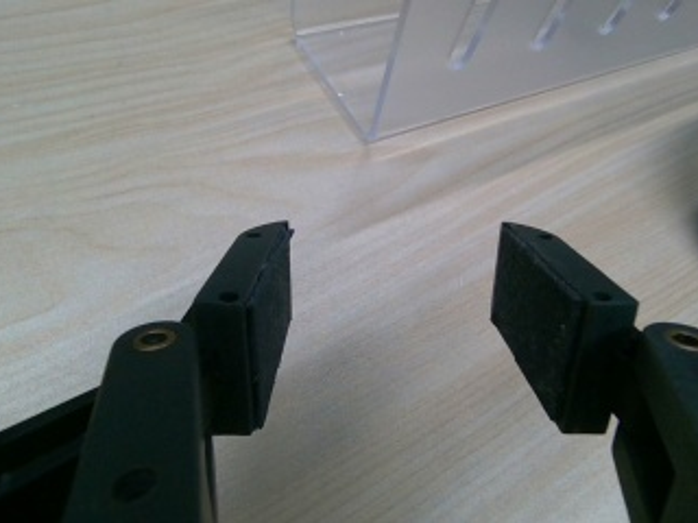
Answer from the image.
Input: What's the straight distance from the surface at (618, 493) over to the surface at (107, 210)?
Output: 16.5 cm
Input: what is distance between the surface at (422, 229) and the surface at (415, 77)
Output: 5.0 cm
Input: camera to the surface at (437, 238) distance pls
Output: 15.8 cm
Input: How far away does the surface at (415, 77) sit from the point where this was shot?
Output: 15.4 cm
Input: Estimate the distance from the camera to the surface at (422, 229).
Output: 15.9 cm
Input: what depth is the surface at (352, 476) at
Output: 11.6 cm
